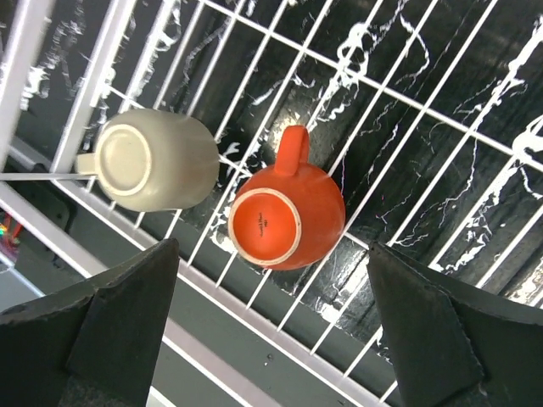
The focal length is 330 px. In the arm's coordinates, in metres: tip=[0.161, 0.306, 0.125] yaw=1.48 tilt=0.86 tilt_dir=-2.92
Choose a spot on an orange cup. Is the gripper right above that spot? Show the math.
Orange cup: pixel (287, 212)
Where the gripper would land: (278, 246)
Error right in the image ≈ 0.005 m
Error up in the image ≈ 0.016 m
Image right, in the arm's axes = (cos(yaw), sin(yaw)) = (cos(1.48), sin(1.48)) = (0.091, 0.996)
Image up, in the arm's axes = (-sin(yaw), cos(yaw)) = (-0.996, 0.091)
Move = error right · image right + error up · image up = 0.005 · (0.091, 0.996) + 0.016 · (-0.996, 0.091) = (-0.015, 0.006) m
Target = tip + move = (0.161, 0.306) + (-0.015, 0.006) = (0.146, 0.312) m
Distance to move = √((-0.015)² + 0.006²) = 0.016 m
Lined up (within 0.02 m)? 0.016 < 0.02, so yes
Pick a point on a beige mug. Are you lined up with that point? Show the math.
Beige mug: pixel (153, 161)
Where the gripper would land: (278, 246)
Error right in the image ≈ -0.070 m
Error up in the image ≈ 0.043 m
Image right, in the arm's axes = (cos(yaw), sin(yaw)) = (cos(1.48), sin(1.48)) = (0.091, 0.996)
Image up, in the arm's axes = (-sin(yaw), cos(yaw)) = (-0.996, 0.091)
Move = error right · image right + error up · image up = -0.070 · (0.091, 0.996) + 0.043 · (-0.996, 0.091) = (-0.049, -0.066) m
Target = tip + move = (0.161, 0.306) + (-0.049, -0.066) = (0.112, 0.240) m
Distance to move = √((-0.049)² + (-0.066)²) = 0.082 m
Lined up (within 0.02 m)? 0.082 ≥ 0.02, so no
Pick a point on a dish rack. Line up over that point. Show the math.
Dish rack: pixel (29, 31)
Where the gripper would land: (278, 246)
Error right in the image ≈ -0.147 m
Error up in the image ≈ 0.119 m
Image right, in the arm's axes = (cos(yaw), sin(yaw)) = (cos(1.48), sin(1.48)) = (0.091, 0.996)
Image up, in the arm's axes = (-sin(yaw), cos(yaw)) = (-0.996, 0.091)
Move = error right · image right + error up · image up = -0.147 · (0.091, 0.996) + 0.119 · (-0.996, 0.091) = (-0.132, -0.136) m
Target = tip + move = (0.161, 0.306) + (-0.132, -0.136) = (0.029, 0.170) m
Distance to move = √((-0.132)² + (-0.136)²) = 0.190 m
Lined up to begin with (within 0.02 m)? 0.190 ≥ 0.02, so no
